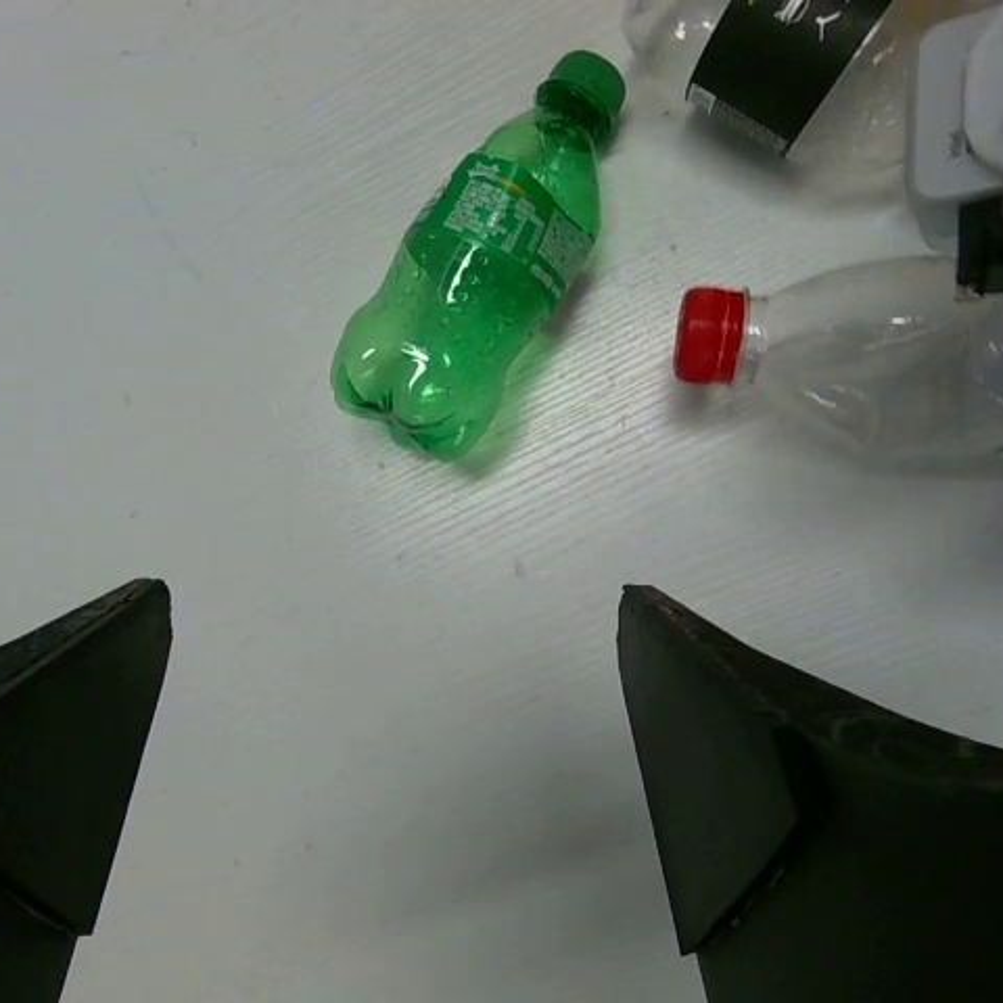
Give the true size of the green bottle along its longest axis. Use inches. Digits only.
6.2
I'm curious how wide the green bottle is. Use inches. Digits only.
2.3
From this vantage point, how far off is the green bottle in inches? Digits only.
10.9
